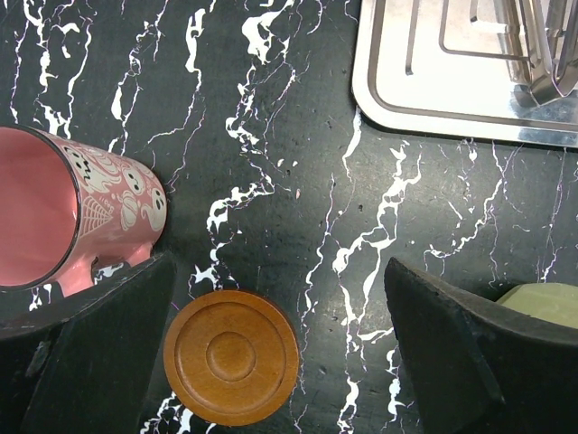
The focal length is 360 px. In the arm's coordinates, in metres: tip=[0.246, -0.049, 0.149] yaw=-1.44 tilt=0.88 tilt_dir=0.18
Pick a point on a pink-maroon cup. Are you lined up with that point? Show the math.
Pink-maroon cup: pixel (81, 205)
Where the gripper would land if lowered vertically: (290, 244)
Gap right in the picture ≈ -0.099 m
Gap up in the picture ≈ 0.026 m
Picture right, in the arm's axes = (cos(yaw), sin(yaw)) = (cos(-1.44), sin(-1.44)) = (0.130, -0.991)
Picture up, in the arm's axes = (-sin(yaw), cos(yaw)) = (0.991, 0.130)
Move = gap right · picture right + gap up · picture up = -0.099 · (0.130, -0.991) + 0.026 · (0.991, 0.130) = (0.013, 0.101) m
New position = tip + move = (0.246, -0.049) + (0.013, 0.101) = (0.259, 0.052) m
Distance to move = √(0.013² + 0.101²) = 0.102 m
Lined up (within 0.02 m)? 0.102 ≥ 0.02, so no
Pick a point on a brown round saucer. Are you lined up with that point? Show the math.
Brown round saucer: pixel (231, 353)
Where the gripper would land if lowered vertically: (290, 244)
Gap right in the picture ≈ -0.047 m
Gap up in the picture ≈ -0.088 m
Picture right, in the arm's axes = (cos(yaw), sin(yaw)) = (cos(-1.44), sin(-1.44)) = (0.130, -0.991)
Picture up, in the arm's axes = (-sin(yaw), cos(yaw)) = (0.991, 0.130)
Move = gap right · picture right + gap up · picture up = -0.047 · (0.130, -0.991) + (-0.088) · (0.991, 0.130) = (-0.093, 0.035) m
New position = tip + move = (0.246, -0.049) + (-0.093, 0.035) = (0.153, -0.014) m
Distance to move = √((-0.093)² + 0.035²) = 0.099 m
Lined up (within 0.02 m)? 0.099 ≥ 0.02, so no
